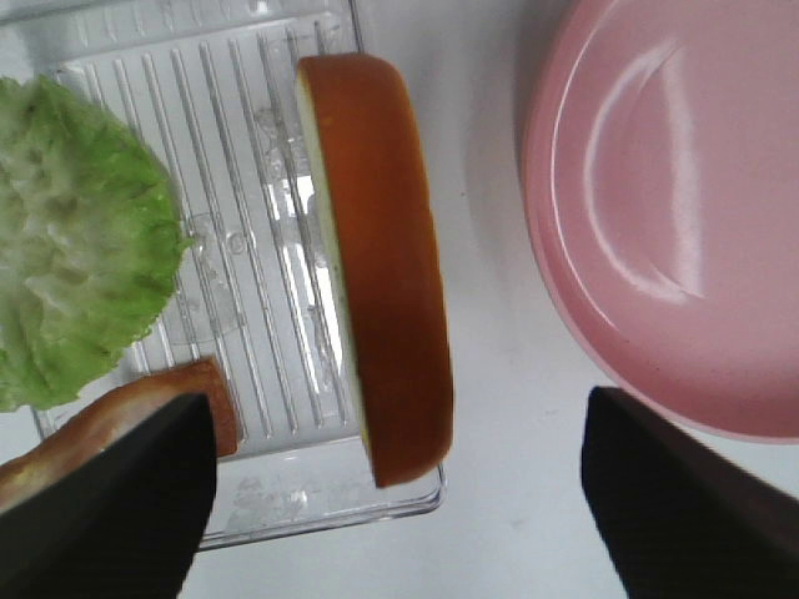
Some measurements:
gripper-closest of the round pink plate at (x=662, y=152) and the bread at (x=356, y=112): The bread
